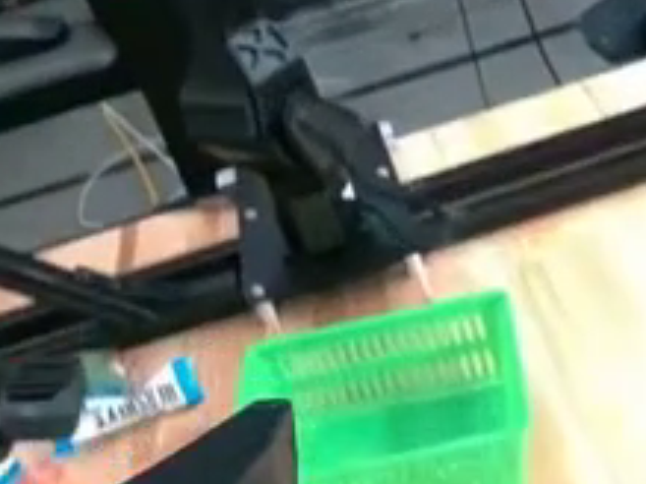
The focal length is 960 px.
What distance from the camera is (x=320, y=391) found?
0.555 meters

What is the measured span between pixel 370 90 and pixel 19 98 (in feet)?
6.517

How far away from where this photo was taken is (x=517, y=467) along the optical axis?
45.4 centimetres

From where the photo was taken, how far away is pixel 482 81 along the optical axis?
281.9cm

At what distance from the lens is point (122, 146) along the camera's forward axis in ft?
10.641

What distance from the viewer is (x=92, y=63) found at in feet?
3.517

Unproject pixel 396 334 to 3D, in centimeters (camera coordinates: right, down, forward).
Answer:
(4.3, 5.3, 53.8)

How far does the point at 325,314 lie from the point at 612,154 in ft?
0.791

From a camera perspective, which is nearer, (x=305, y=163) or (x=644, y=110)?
(x=305, y=163)

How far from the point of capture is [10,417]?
1.505 feet

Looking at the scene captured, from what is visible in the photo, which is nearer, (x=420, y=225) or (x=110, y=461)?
(x=110, y=461)

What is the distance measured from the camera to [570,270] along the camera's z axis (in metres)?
0.610

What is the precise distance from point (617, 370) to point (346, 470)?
171 mm

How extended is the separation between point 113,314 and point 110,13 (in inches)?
18.78

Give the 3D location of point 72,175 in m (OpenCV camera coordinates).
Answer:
(-0.779, -0.208, 3.176)

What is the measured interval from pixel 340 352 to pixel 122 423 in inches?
6.18

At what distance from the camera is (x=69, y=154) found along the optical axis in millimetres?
3323

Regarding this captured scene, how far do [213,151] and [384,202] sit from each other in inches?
5.02

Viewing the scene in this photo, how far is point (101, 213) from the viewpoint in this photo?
288.3 cm

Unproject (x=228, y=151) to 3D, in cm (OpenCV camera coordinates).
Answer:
(-5.8, -5.7, 62.8)
